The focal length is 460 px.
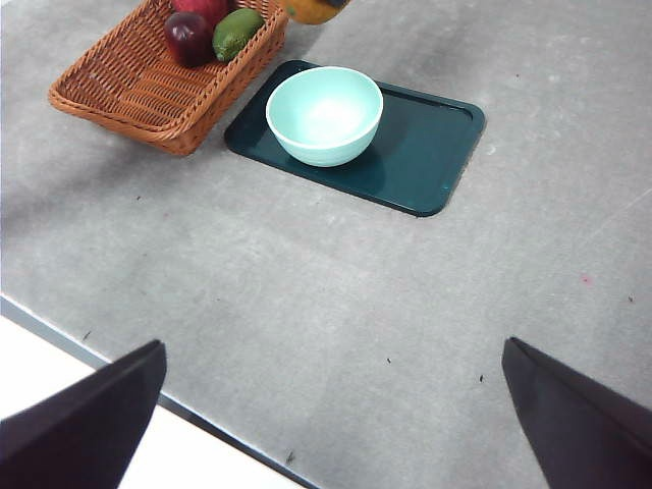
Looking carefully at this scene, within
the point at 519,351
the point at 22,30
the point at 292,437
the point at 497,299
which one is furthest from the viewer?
the point at 22,30

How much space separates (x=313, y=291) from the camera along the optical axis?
423mm

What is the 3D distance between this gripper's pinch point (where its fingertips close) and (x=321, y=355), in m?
0.276

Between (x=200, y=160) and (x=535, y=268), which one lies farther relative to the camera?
(x=200, y=160)

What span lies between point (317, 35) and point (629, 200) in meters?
0.433

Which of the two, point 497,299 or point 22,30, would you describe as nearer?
point 497,299

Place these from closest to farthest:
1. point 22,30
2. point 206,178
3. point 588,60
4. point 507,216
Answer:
point 507,216, point 206,178, point 588,60, point 22,30

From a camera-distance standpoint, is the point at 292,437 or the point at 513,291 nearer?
the point at 292,437

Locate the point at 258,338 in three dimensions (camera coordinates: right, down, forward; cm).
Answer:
(-6.7, 8.4, 40.3)

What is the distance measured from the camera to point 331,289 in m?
0.422

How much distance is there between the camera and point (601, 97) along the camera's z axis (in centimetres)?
52.1

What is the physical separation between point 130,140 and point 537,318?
48.3 cm

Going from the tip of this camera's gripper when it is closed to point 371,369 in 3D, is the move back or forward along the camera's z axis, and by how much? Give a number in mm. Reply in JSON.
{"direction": "forward", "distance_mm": 258}

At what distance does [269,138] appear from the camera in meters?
0.528

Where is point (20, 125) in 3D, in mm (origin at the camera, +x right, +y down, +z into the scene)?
(-396, -149, 582)

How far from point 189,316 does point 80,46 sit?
0.486 m

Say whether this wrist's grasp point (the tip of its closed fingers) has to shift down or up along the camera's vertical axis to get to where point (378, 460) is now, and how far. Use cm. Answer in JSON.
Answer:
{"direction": "down", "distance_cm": 13.3}

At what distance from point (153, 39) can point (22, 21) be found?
0.946ft

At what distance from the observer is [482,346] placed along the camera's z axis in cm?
38.2

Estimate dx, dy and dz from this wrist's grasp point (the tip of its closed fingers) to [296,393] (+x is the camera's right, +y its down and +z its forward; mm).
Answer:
(-32, 93, 253)

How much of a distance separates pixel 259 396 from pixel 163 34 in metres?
0.457

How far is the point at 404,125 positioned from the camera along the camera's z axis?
1.706ft

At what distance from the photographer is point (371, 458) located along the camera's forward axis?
1.134 feet

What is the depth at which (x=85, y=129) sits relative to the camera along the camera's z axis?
0.567m

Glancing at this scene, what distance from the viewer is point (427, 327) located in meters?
0.396

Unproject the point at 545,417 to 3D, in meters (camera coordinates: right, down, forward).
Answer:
(0.046, 0.038, 0.102)

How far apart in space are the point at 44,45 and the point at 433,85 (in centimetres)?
56.6
